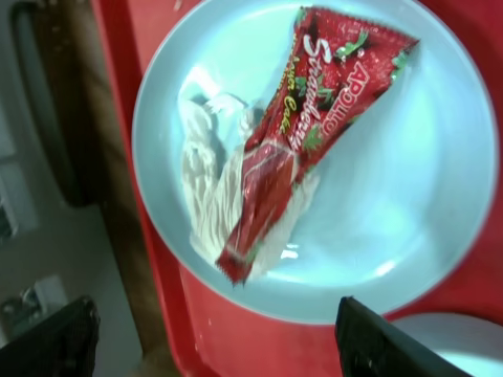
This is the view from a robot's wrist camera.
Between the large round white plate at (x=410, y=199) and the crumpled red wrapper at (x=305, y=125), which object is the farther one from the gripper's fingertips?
the large round white plate
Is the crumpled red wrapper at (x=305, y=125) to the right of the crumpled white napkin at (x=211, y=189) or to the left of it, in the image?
right
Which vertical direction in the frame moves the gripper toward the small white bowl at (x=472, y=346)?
down
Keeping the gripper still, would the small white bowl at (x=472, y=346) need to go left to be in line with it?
yes
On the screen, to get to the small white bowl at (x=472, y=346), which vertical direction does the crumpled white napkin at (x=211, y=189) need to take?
down
